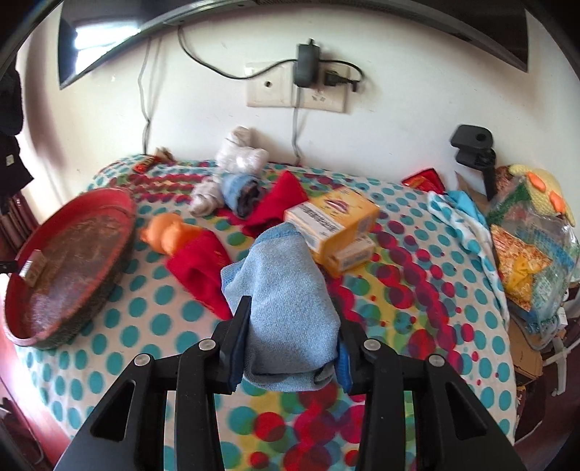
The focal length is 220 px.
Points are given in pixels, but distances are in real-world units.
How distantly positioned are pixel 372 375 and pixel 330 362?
29 millimetres

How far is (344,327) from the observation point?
9.0 centimetres

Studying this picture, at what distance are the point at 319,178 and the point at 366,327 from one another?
0.969ft

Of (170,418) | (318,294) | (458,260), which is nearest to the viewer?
(318,294)

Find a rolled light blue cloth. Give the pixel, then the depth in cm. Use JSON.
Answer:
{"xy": [286, 290], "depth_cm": 10.3}

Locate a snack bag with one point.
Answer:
(526, 254)

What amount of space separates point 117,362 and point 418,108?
54.7cm

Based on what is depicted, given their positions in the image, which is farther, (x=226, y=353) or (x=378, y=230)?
(x=378, y=230)

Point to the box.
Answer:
(34, 270)

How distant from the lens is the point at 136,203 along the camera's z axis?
351mm

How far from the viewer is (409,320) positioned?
0.643ft

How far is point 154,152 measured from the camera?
0.457 metres

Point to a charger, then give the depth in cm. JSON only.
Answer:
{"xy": [305, 65], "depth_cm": 25.0}

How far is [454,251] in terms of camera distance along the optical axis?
0.870ft

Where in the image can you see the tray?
(91, 308)

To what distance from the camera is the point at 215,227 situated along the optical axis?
29.4 centimetres

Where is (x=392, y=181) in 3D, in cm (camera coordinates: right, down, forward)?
(20.4, -13.5, 38.4)

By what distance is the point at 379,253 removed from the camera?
0.865ft

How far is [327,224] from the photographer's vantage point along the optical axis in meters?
0.211

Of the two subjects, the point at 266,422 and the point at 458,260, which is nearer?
the point at 266,422

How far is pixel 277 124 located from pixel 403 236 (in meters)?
0.292

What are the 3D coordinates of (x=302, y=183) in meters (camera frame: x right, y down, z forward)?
(0.027, -0.119, 0.382)

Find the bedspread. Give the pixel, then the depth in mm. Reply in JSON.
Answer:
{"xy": [399, 319], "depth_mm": 198}
